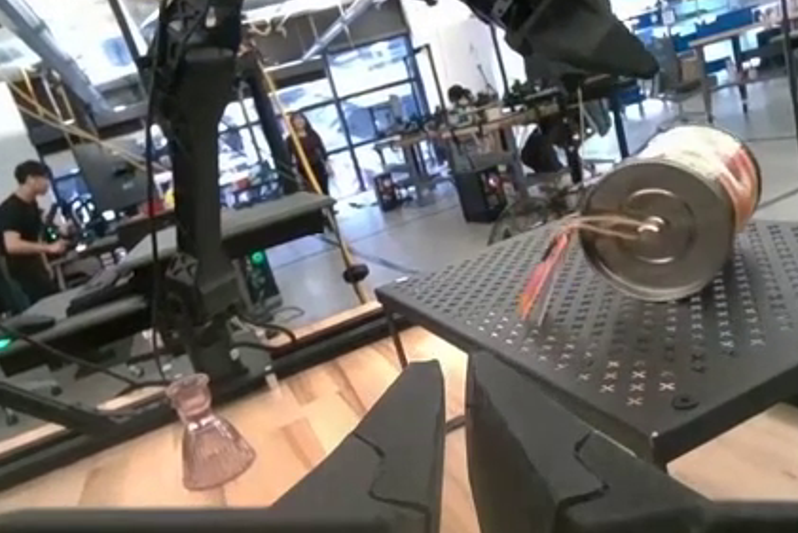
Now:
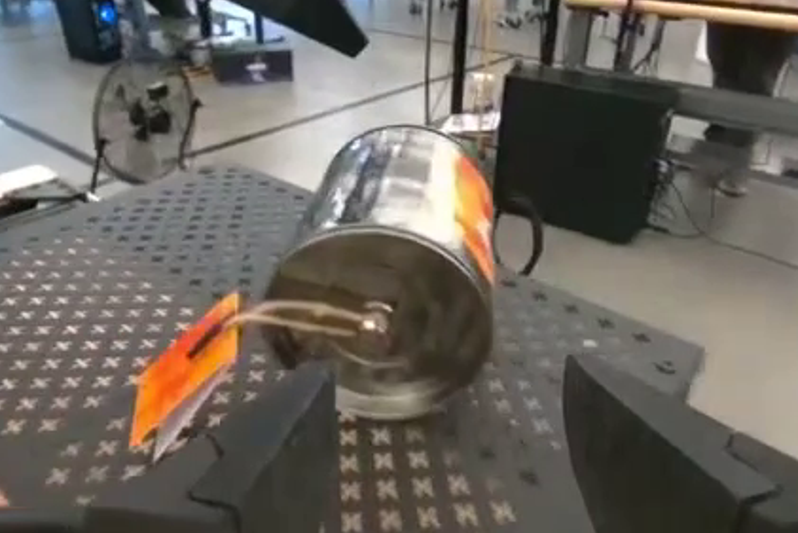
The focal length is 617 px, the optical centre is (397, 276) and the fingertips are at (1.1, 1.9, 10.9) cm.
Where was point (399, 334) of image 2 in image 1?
[670, 241]
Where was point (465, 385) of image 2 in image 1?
[717, 282]
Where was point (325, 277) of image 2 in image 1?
[620, 205]
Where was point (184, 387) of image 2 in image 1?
[541, 279]
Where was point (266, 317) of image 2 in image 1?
[581, 224]
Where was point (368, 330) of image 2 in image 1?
[645, 231]
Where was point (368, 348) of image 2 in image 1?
[647, 250]
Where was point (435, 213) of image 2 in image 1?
[694, 155]
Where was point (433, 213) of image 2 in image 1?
[692, 155]
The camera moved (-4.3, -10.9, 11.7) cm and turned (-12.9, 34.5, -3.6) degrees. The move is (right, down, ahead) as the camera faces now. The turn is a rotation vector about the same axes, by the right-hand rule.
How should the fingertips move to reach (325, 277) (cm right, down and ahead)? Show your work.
In image 1: (620, 205)
Lens distortion: small
Corrected for the turn = (620, 205) rotated by (12.9, -34.5, 3.6) degrees = (245, 61)
Disparity in y = 61 - 277 = -216 px
Pixels from centre = 61 - 276 = -215 px
Depth = (focal length * move down - pixels from centre * move ahead) / disparity = (617 * (-10.9) - (-215) * 11.7) / (-216) = (-6725.3 - (-2515.5)) / (-216) = -4209.8 / (-216) = 19.5 cm
Right of the camera = (x - centre x) * depth / focal length = (325 - 397) * 19.5 / 617 = -2.3 cm
Down from the camera = (y - centre y) * depth / focal length = (277 - 276) * 19.5 / 617 = 0.0 cm
From the fingertips = (right, down, depth) - fingertips = (-2.3, 0.0, 19.5) - (1.1, 1.9, 10.9) = (-3.4, -1.9, 8.6) cm
Is that point where the fingertips would close? no
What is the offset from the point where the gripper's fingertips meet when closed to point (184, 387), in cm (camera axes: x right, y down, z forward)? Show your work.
In image 1: (541, 279)
Lens distortion: small
Corrected for the turn = (541, 279) rotated by (12.9, -34.5, 3.6) degrees = (157, 127)
Disparity in y = 127 - 387 = -260 px
Pixels from centre = 127 - 276 = -149 px
Depth = (focal length * move down - pixels from centre * move ahead) / disparity = (617 * (-10.9) - (-149) * 11.7) / (-260) = (-6725.3 - (-1743.3)) / (-260) = -4982 / (-260) = 19.2 cm
Right of the camera = (x - centre x) * depth / focal length = (184 - 397) * 19.2 / 617 = -6.6 cm
Down from the camera = (y - centre y) * depth / focal length = (387 - 276) * 19.2 / 617 = 3.5 cm
From the fingertips = (right, down, depth) - fingertips = (-6.6, 3.5, 19.2) - (1.1, 1.9, 10.9) = (-7.7, 1.6, 8.3) cm
Is that point where the fingertips would close? no
